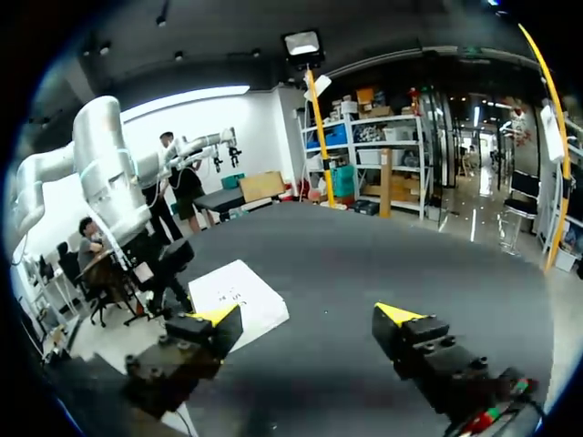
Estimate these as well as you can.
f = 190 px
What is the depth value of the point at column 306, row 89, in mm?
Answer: Estimated at 3270 millimeters.
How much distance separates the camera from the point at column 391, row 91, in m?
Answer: 1.913 meters from the camera.
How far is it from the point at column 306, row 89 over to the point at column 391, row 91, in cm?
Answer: Just about 211.1 centimeters.
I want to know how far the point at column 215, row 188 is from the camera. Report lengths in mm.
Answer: The point at column 215, row 188 sits about 3008 millimeters away.
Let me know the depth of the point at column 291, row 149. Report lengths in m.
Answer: 3.619 meters from the camera.
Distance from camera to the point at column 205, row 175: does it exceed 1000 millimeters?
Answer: yes
